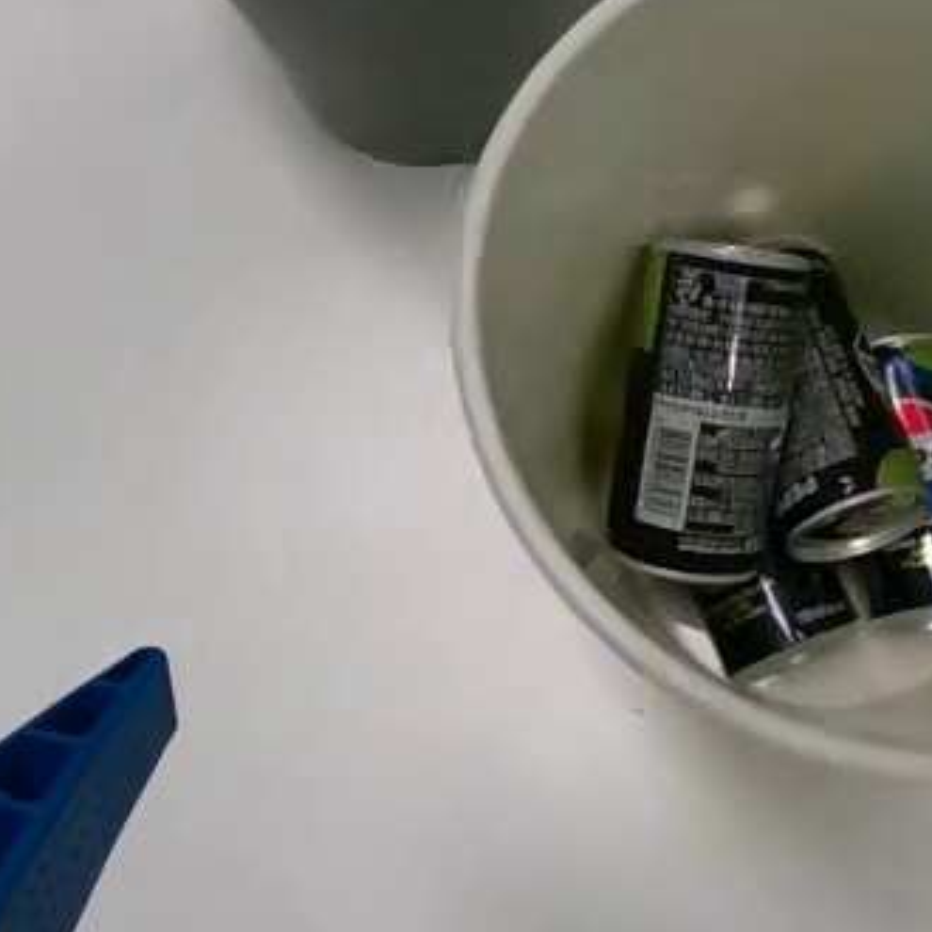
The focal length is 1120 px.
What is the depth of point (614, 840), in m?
0.41
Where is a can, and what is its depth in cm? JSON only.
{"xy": [713, 357], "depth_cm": 34.4}
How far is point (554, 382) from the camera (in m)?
0.34
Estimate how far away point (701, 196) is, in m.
0.36
